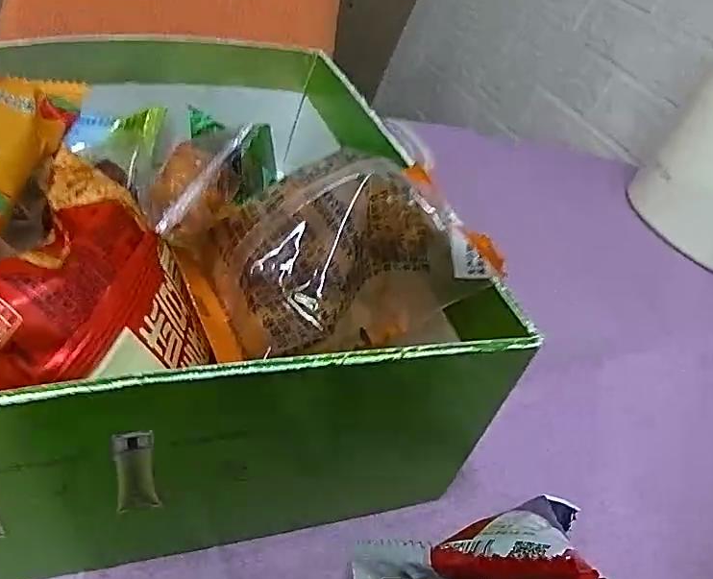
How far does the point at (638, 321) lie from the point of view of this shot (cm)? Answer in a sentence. The estimated depth of the point at (638, 321) from the camera is 30.2 cm.
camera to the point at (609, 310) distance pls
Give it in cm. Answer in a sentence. Measured from the camera, the point at (609, 310) is 30.0 cm away.
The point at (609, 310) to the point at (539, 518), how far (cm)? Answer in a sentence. Taking depth into account, the point at (609, 310) and the point at (539, 518) are 20.6 cm apart.
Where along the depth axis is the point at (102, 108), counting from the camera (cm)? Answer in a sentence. The camera is separated from the point at (102, 108) by 25.4 cm.
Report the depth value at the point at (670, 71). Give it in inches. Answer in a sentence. Seen from the camera, the point at (670, 71) lies at a depth of 20.9 in.
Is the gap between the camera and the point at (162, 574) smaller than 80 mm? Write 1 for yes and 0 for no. 0
